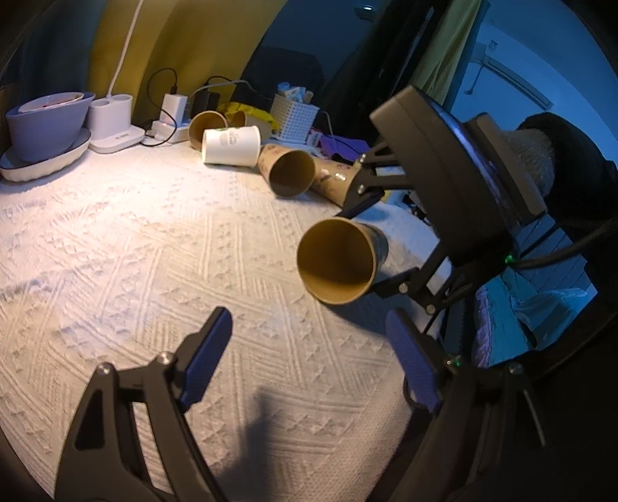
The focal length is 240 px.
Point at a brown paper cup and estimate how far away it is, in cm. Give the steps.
Position in the image: (288, 170)
Edge pixels: (280, 196), (290, 148)
Size in the image = √((290 - 280)² + (196 - 148)²) = 49 px
Real size ≈ 7.1 cm
Depth = focal length · real size / size in the image = 240 · 7.1 / 49 = 34.8 cm
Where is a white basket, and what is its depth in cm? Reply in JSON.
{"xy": [294, 117], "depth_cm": 54.2}
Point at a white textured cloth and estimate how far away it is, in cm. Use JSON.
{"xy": [121, 251], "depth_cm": 15.0}
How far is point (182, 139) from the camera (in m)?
0.355
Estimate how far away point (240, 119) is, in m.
0.432
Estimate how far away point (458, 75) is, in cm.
86.9
